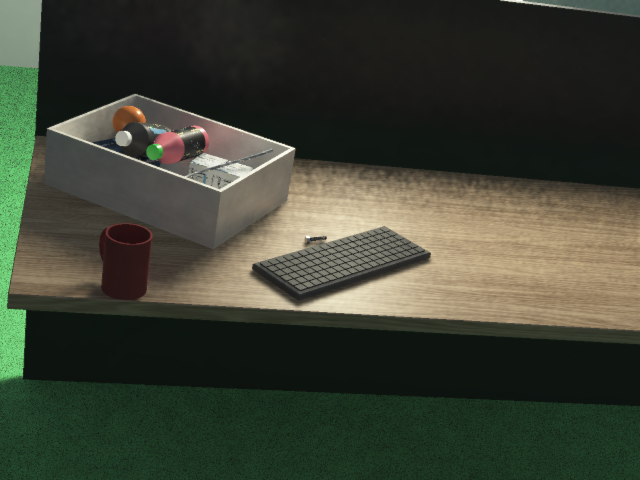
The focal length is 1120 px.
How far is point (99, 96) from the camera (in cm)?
262.3
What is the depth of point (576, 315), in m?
2.111
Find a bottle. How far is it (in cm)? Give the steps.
Position in the image: (179, 145)
Edges: (174, 131), (181, 160)
Size in pixels = √((181 - 174)² + (160 - 131)²) = 30 px
True size ≈ 5.9 cm
Depth = focal length · true size / size in pixels = 1120 · 5.9 / 30 = 220.3 cm
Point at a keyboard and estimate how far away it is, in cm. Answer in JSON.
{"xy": [340, 262], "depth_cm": 211.2}
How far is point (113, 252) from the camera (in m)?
1.862
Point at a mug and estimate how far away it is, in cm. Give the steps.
Position in the image: (125, 260)
Edges: (125, 223), (125, 299)
Size in pixels = 299 - 223 = 76 px
True size ≈ 13.1 cm
Depth = focal length · true size / size in pixels = 1120 · 13.1 / 76 = 193.1 cm
